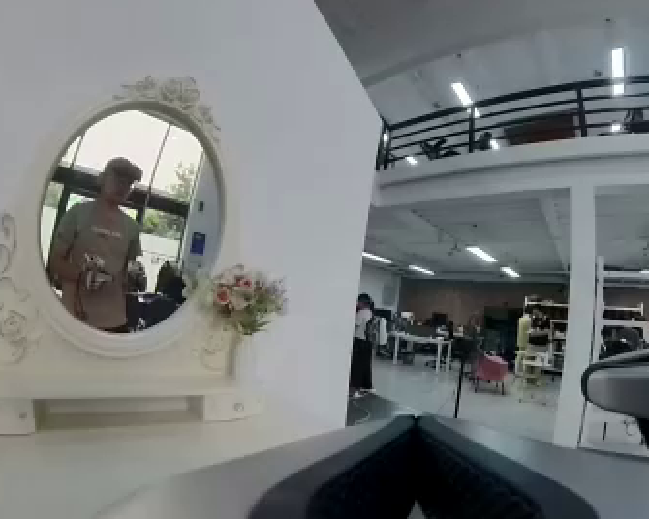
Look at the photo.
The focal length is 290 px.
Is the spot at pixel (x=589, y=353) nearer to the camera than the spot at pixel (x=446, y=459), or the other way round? the spot at pixel (x=446, y=459)
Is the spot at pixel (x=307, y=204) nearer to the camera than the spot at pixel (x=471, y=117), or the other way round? the spot at pixel (x=307, y=204)
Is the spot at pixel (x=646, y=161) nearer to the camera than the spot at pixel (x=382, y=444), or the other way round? the spot at pixel (x=382, y=444)
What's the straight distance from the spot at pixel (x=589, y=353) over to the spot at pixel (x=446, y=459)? 104.3in
